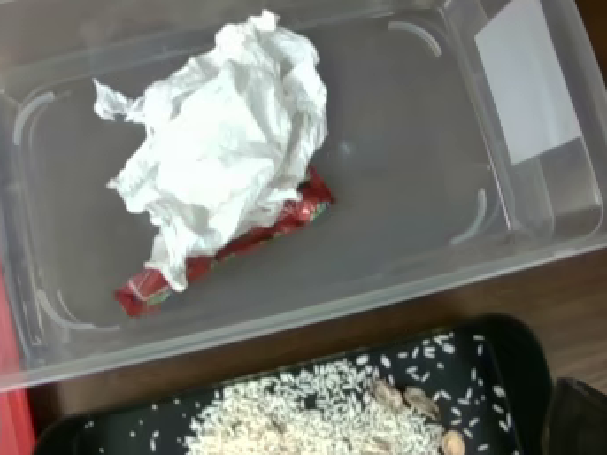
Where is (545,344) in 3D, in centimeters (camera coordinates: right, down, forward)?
(14.3, 6.9, 35.3)

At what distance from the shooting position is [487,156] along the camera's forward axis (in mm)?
363

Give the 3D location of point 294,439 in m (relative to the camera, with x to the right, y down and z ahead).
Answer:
(-0.005, 0.118, 0.328)

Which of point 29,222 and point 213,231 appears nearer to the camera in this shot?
point 213,231

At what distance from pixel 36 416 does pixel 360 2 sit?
0.312m

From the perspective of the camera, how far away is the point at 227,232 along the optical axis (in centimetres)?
29.9

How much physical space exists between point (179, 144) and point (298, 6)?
118mm

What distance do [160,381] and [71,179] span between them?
130mm

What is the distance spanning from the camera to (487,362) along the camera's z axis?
34.6 cm

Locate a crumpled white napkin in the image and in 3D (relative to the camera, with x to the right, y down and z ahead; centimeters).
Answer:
(222, 142), at (-4.4, -4.6, 30.7)

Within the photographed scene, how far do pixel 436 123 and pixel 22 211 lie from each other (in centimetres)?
25.9

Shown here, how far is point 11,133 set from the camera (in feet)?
1.102

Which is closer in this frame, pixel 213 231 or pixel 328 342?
pixel 213 231

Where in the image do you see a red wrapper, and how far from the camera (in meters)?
(241, 245), 0.324 meters

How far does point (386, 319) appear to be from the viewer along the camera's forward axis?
1.137ft

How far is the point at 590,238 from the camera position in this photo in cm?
26.9

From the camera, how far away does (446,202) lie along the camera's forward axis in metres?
0.358

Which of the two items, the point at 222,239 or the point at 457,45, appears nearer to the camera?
the point at 222,239

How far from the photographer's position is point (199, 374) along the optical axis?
332 mm
